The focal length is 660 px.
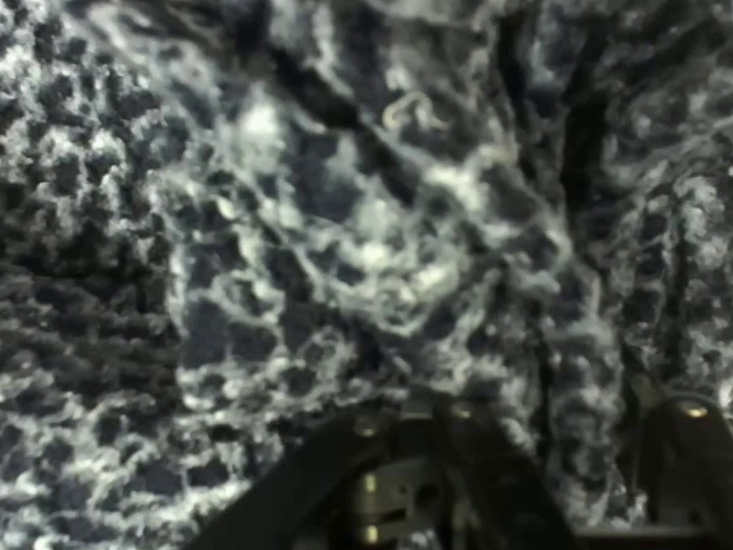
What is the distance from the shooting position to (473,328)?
127mm

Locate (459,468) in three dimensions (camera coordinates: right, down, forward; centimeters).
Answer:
(1.4, 3.0, 10.0)

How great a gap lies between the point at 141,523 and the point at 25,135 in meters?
0.124

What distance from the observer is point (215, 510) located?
0.494 feet

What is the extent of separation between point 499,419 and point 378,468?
0.033m

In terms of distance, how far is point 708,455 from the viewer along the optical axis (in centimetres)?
9.8

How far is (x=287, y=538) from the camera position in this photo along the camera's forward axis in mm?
90

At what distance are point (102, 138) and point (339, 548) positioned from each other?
144mm

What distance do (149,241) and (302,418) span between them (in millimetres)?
87

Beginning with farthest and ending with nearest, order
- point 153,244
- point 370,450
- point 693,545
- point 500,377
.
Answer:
point 153,244 > point 500,377 > point 370,450 > point 693,545

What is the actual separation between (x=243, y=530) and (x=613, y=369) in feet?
0.258

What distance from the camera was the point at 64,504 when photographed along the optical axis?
0.511ft

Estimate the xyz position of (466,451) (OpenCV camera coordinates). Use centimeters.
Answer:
(1.6, 2.8, 10.4)

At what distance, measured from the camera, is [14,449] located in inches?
6.14

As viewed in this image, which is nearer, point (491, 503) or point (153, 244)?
point (491, 503)

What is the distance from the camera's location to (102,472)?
0.507ft

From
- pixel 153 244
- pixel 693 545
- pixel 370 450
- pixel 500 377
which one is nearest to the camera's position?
pixel 693 545

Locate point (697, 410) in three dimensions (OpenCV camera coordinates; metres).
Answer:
(0.062, 0.025, 0.119)

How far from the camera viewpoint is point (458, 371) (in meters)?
0.130

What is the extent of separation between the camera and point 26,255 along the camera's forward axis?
0.211 m

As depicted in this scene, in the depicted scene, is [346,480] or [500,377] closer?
[346,480]
